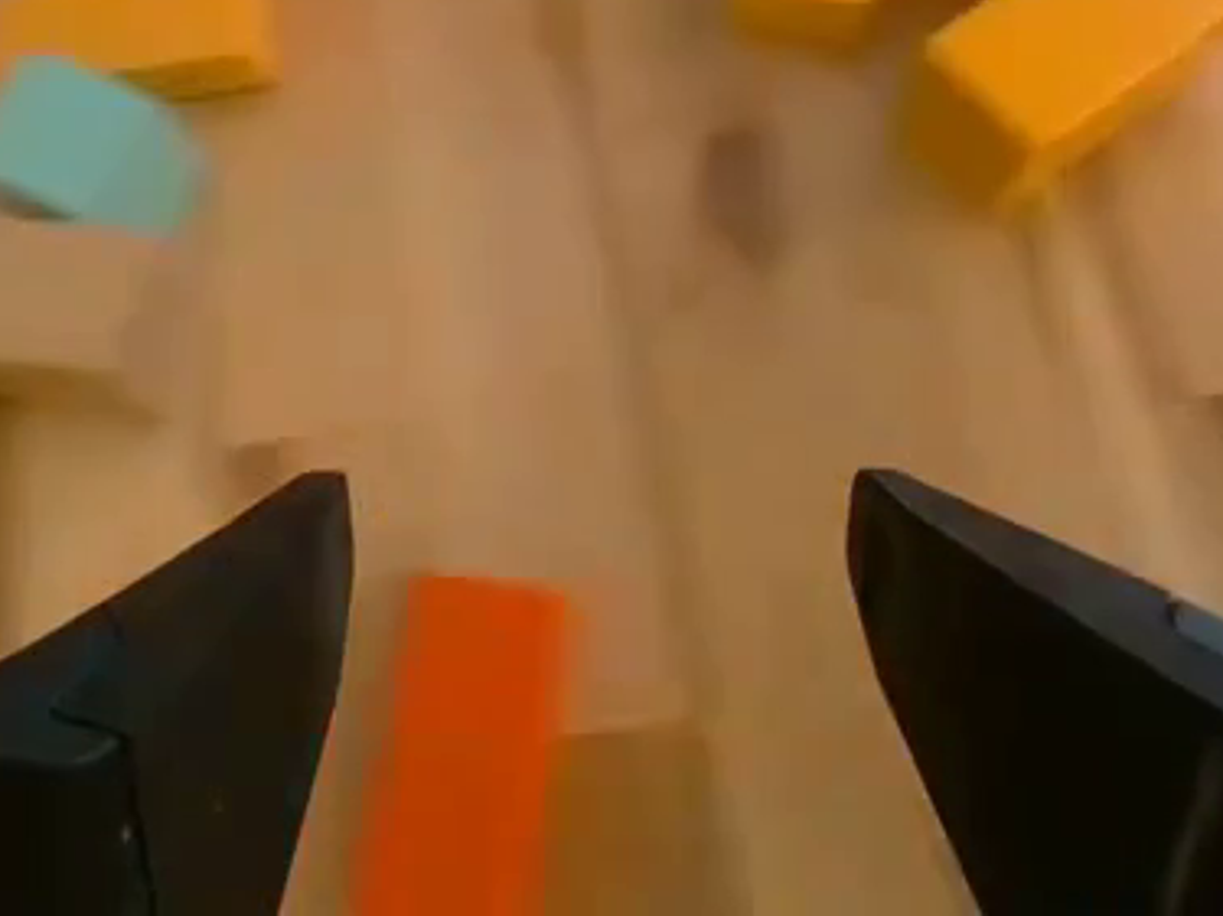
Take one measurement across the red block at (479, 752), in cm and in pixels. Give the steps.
Actual span ≈ 3.0 cm
Edges: (378, 739), (556, 762)
Span in pixels = √((556 − 378)² + (762 − 739)²) = 179 px
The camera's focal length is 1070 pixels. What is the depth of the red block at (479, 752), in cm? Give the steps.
Distance from the camera = focal length × actual span / span in pixels = 1070 × 3.0 / 179 = 17.9 cm
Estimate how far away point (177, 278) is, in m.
0.217
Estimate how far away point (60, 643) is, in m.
0.069
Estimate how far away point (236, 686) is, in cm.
7.4
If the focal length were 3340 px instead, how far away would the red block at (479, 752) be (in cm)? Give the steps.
Distance from the camera = focal length × actual span / span in pixels = 3340 × 3.0 / 179 = 56.0 cm
